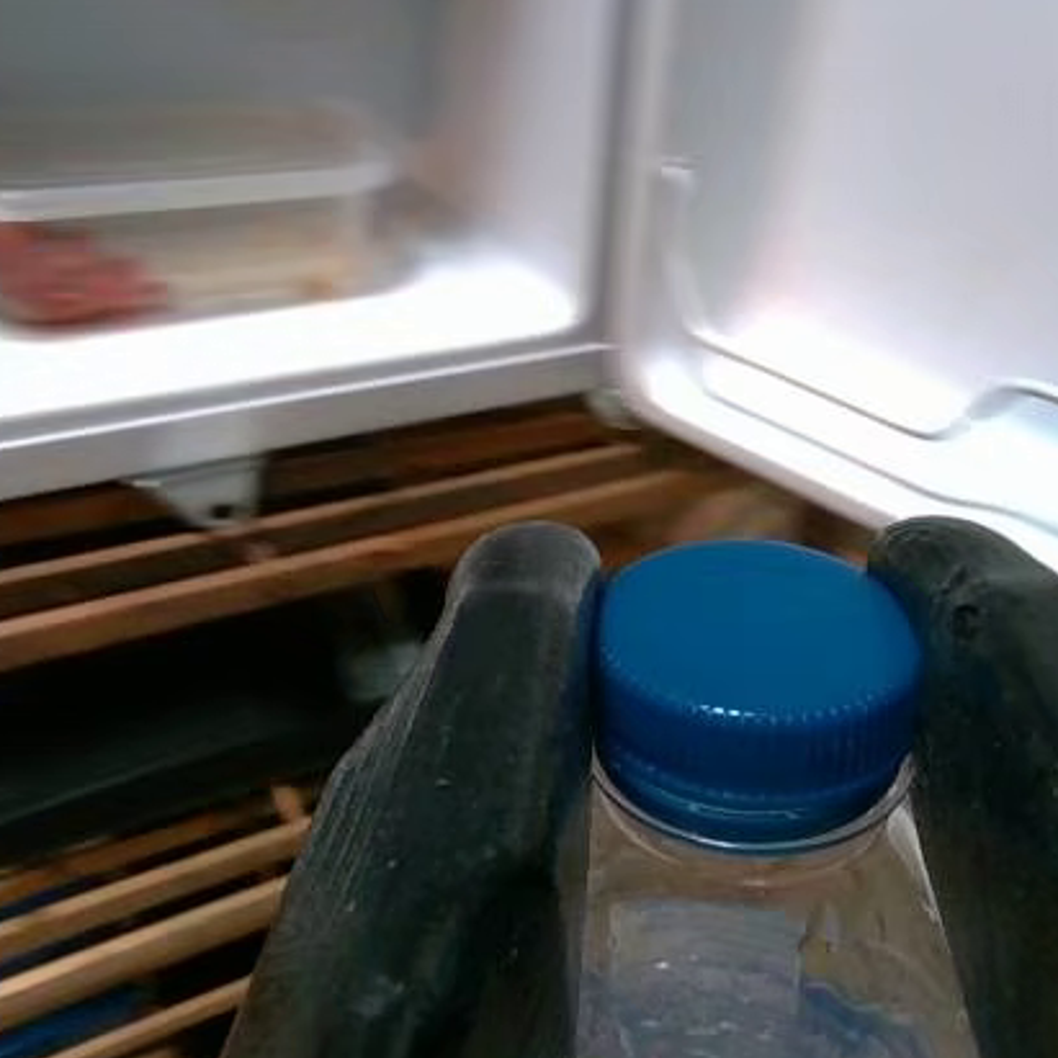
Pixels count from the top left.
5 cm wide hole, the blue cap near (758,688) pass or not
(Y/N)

Y

